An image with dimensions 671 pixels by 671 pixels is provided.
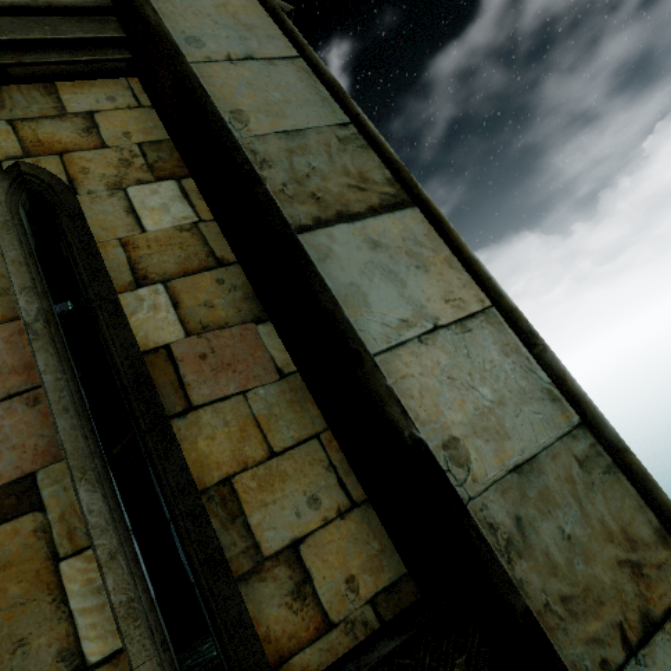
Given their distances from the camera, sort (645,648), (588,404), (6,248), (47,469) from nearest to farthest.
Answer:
(645,648), (47,469), (588,404), (6,248)

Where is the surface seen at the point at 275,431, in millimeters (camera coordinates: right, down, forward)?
(-259, 404, 1850)

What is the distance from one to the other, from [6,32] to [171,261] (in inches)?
65.9

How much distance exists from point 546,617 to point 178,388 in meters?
1.45

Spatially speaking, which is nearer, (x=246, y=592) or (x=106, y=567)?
(x=106, y=567)

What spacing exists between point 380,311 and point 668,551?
120 cm

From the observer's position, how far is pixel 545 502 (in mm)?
1479

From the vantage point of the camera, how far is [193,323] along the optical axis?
6.45 ft

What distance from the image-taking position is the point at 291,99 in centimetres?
212

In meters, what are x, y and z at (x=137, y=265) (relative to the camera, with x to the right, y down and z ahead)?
(-0.94, -0.33, 2.02)

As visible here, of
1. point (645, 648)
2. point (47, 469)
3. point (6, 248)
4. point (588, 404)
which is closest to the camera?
point (645, 648)

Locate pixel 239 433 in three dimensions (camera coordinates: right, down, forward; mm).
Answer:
(-400, 402, 1796)

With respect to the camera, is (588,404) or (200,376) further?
(200,376)

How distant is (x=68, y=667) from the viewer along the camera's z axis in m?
1.28

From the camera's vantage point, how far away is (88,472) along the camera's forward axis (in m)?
1.51

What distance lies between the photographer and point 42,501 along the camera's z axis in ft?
4.77

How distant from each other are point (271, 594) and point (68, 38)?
3.05 m

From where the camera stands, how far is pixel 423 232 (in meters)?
1.94

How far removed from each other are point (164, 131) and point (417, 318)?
191cm

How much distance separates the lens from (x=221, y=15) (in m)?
2.30

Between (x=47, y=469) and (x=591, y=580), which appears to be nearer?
(x=591, y=580)

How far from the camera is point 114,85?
2562mm

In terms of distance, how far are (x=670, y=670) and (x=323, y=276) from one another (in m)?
1.55
